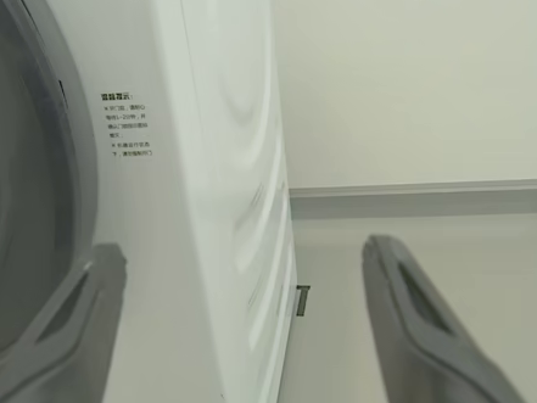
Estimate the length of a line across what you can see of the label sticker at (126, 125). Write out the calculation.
Real size: about 4.6 cm
Opposite edges: (122, 92), (131, 157)
Apparent size = sqrt((131 - 122)^2 + (157 - 92)^2) = 66 px
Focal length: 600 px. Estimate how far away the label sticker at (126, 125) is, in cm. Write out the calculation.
Distance = focal length * real size / apparent size = 600 * 4.6 / 66 = 41.8 cm
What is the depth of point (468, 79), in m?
0.988
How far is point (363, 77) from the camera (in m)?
1.007
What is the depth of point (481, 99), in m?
1.000
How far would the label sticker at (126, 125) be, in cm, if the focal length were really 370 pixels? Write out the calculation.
Distance = focal length * real size / apparent size = 370 * 4.6 / 66 = 25.8 cm
